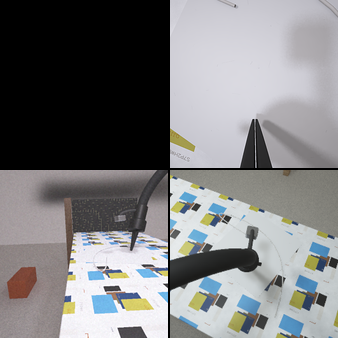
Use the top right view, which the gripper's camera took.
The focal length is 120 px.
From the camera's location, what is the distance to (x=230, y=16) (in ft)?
0.506

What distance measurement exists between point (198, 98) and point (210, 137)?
0.056 metres

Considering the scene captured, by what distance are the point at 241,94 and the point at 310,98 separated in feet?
0.277

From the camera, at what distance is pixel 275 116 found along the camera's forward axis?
0.151 meters

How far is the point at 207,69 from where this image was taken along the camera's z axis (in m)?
0.162

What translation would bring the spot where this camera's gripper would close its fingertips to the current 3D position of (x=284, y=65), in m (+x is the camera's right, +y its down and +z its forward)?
(0.036, -0.067, 0.003)

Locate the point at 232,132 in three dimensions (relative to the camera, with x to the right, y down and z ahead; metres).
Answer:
(-0.029, 0.065, 0.160)

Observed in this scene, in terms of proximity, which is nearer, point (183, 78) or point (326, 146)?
point (326, 146)

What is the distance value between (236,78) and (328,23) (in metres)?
0.126

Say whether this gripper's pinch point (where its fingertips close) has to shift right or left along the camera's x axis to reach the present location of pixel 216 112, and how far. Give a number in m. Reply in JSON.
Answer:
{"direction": "left", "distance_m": 0.052}

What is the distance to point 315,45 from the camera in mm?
140

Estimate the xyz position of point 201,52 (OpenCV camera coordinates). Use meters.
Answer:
(-0.071, -0.042, 0.162)

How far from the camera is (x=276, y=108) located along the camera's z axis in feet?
0.492

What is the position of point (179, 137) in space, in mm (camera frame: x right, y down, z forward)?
(-108, 77, 174)

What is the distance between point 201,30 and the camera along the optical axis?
0.527ft

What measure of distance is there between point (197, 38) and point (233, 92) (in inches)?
3.46

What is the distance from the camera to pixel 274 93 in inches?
5.89

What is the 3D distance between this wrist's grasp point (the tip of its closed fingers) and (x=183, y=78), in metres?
0.115

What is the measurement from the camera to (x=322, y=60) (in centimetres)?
14.0

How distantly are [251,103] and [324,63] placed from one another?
10.0 cm

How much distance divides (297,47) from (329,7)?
2.12 inches

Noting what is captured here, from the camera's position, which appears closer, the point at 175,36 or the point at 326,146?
the point at 326,146

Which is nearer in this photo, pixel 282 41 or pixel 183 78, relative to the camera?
pixel 282 41

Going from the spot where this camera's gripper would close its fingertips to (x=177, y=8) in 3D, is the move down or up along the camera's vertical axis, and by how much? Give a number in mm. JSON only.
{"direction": "up", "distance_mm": 149}

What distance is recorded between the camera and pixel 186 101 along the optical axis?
0.168m
